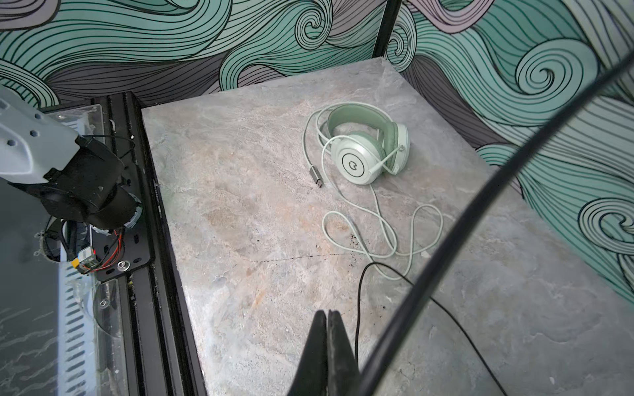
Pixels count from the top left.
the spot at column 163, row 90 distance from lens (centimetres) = 56.1
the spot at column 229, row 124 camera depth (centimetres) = 52.2
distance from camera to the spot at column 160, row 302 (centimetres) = 34.0
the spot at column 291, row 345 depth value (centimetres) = 33.0
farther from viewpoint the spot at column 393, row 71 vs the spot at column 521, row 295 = spot at column 393, row 71
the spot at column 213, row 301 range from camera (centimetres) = 34.4
